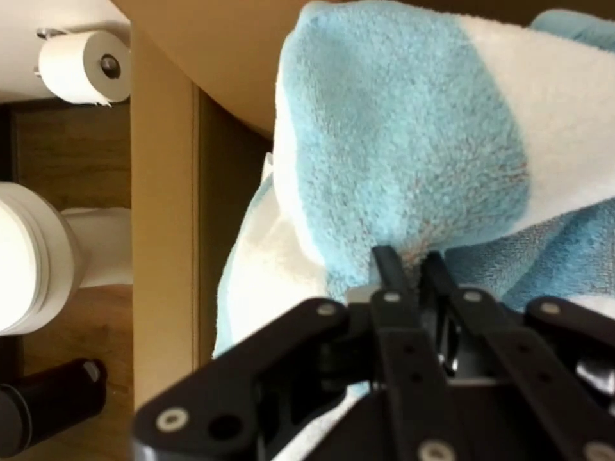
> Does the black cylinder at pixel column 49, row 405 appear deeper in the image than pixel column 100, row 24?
Yep
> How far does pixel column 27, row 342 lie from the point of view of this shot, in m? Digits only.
1.735
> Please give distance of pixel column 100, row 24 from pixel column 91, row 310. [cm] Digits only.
104.0
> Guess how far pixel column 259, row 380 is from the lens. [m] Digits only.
0.096
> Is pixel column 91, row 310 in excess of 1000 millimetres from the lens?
Yep
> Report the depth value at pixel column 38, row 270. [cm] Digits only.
102.5
